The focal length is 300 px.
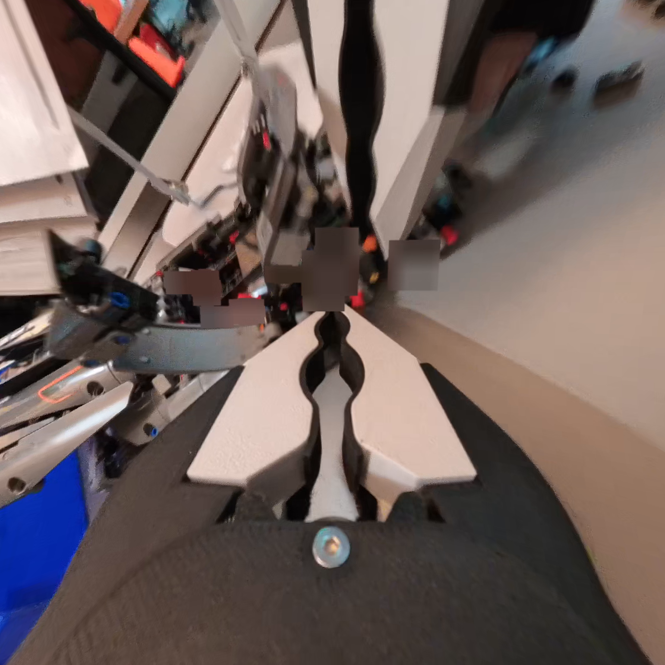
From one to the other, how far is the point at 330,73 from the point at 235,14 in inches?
8.94

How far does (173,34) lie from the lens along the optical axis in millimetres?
3247

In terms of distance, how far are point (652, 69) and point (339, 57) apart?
136mm

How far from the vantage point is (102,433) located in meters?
0.183

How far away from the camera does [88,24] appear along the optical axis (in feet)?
2.741

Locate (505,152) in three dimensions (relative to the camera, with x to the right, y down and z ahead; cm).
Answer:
(8.7, -9.0, 15.2)

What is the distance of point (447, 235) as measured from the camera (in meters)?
0.145

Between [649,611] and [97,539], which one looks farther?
[649,611]

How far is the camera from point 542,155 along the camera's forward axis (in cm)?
14.2

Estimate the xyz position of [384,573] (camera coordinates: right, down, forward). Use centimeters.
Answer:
(0.8, 3.7, 4.5)

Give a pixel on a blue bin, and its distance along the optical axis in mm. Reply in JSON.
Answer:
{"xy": [15, 561], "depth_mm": 197}

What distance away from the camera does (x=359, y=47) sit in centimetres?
10.3

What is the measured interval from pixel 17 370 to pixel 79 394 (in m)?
0.045

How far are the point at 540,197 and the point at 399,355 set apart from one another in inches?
4.21

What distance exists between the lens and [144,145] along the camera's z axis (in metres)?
1.029

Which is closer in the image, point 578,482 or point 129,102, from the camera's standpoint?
point 578,482

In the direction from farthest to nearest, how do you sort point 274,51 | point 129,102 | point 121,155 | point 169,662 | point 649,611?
point 129,102, point 274,51, point 121,155, point 649,611, point 169,662

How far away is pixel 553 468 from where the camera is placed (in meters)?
0.106
